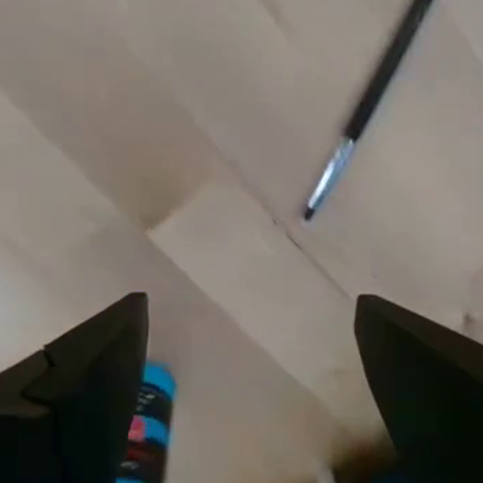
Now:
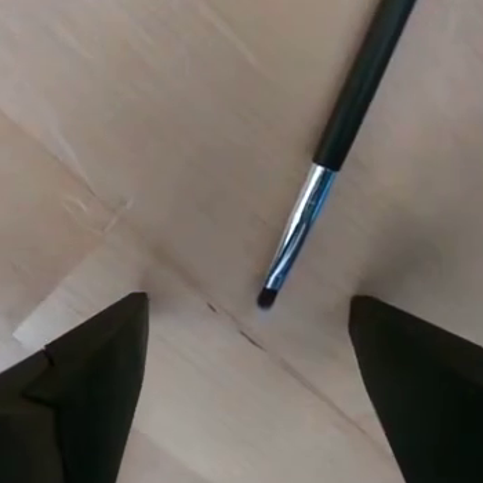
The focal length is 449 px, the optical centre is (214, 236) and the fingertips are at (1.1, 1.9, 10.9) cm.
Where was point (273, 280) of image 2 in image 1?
[313, 203]
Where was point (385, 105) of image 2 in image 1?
[383, 108]
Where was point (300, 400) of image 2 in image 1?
[316, 283]
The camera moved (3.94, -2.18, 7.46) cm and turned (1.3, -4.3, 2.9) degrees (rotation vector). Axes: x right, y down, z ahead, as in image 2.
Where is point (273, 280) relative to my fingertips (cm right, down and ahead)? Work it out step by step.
Match in image 1: (313, 203)
Lens distortion: small
Without the rotation = (313, 203) rotated by (-1.3, 4.3, -2.9) degrees = (347, 207)
Shift in x = 347 - 273 = 74 px
Pixels from centre = 347 - 214 = 133 px
Depth = (focal length * move right - pixels from centre * move ahead) / shift = (449 * 3.94 - 133 * 7.46) / 74 = (1769.06 - 992.18) / 74 = 776.88 / 74 = 10.5 cm
Right of the camera = (x - centre x) * depth / focal length = (273 - 214) * 10.5 / 449 = 1.4 cm
Down from the camera = (y - centre y) * depth / focal length = (280 - 236) * 10.5 / 449 = 1.0 cm
Offset = (right, down, depth) - fingertips = (1.4, 1.0, 10.5) - (1.1, 1.9, 10.9) = (0.3, -0.9, -0.4) cm
Is that point where the fingertips would close? yes
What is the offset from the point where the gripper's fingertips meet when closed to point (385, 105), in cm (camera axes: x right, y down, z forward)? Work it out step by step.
Match in image 1: (383, 108)
Lens distortion: small
Without the rotation = (383, 108) rotated by (-1.3, 4.3, -2.9) degrees = (415, 106)
Shift in x = 415 - 385 = 30 px
Pixels from centre = 415 - 214 = 201 px
Depth = (focal length * move right - pixels from centre * move ahead) / shift = (449 * 3.94 - 201 * 7.46) / 30 = (1769.06 - 1499.46) / 30 = 269.6 / 30 = 9.0 cm
Right of the camera = (x - centre x) * depth / focal length = (385 - 214) * 9.0 / 449 = 3.4 cm
Down from the camera = (y - centre y) * depth / focal length = (105 - 236) * 9.0 / 449 = -2.6 cm
Offset = (right, down, depth) - fingertips = (3.4, -2.6, 9.0) - (1.1, 1.9, 10.9) = (2.3, -4.5, -1.9) cm
Is that point where the fingertips would close? no
